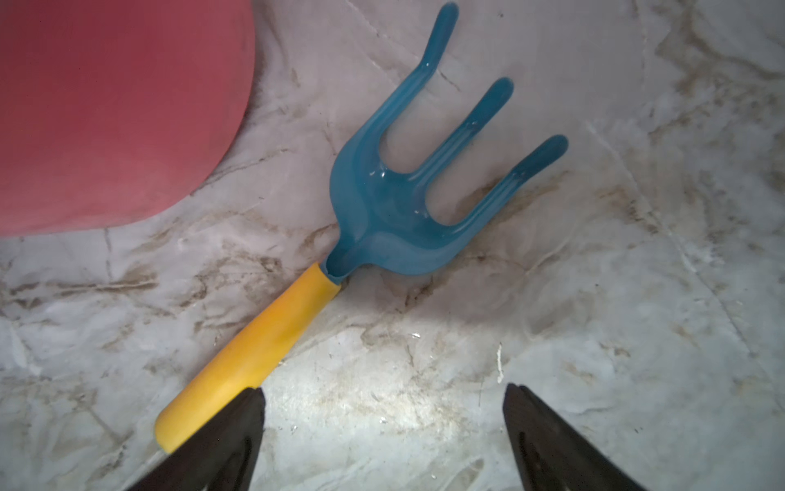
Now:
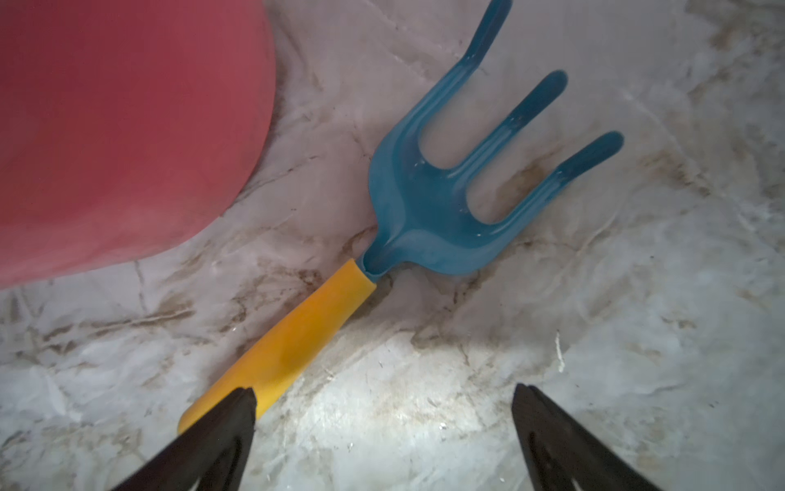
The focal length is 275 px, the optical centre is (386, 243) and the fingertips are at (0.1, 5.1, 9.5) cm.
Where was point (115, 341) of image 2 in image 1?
[79, 303]
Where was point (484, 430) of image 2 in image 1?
[421, 428]
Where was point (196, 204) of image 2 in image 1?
[165, 182]
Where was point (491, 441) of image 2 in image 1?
[427, 439]
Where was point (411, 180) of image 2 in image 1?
[373, 183]
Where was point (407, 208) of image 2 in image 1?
[368, 210]
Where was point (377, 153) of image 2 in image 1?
[342, 152]
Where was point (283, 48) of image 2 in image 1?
[266, 40]
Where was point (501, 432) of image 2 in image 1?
[436, 432]
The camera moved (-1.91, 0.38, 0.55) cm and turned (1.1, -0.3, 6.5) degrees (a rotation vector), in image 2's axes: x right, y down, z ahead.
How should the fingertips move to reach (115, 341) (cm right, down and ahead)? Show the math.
In image 1: (79, 303)
Lens distortion: small
With the camera's turn undone = (79, 303) rotated by (-1.1, 0.3, -6.5) degrees = (90, 343)
Shift in x = 90 - 115 = -25 px
Pixels from centre = 90 - 386 = -296 px
Depth = (focal length * move right - pixels from centre * move ahead) / shift = (275 * (-1.91) - (-296) * 0.55) / (-25) = (-525.25 - (-162.8)) / (-25) = -362.45 / (-25) = 14.5 cm
Right of the camera: about -14.3 cm
Down from the camera: about 4.8 cm
Offset = (right, down, depth) - fingertips = (-14.3, 4.8, 14.5) - (0.1, 5.1, 9.5) = (-14.4, -0.3, 5.0) cm
Is that point where the fingertips would close? no
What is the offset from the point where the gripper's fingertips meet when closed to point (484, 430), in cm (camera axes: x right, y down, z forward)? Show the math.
In image 1: (421, 428)
Lens distortion: small
With the camera's turn undone = (421, 428) rotated by (-1.1, 0.3, -6.5) degrees = (444, 431)
Shift in x = 444 - 484 = -40 px
Pixels from centre = 444 - 386 = 58 px
Depth = (focal length * move right - pixels from centre * move ahead) / shift = (275 * (-1.91) - 58 * 0.55) / (-40) = (-525.25 - 31.9) / (-40) = -557.15 / (-40) = 13.9 cm
Right of the camera: about 5.0 cm
Down from the camera: about 8.8 cm
Offset = (right, down, depth) - fingertips = (5.0, 8.8, 13.9) - (0.1, 5.1, 9.5) = (4.9, 3.7, 4.4) cm
Is that point where the fingertips would close? no
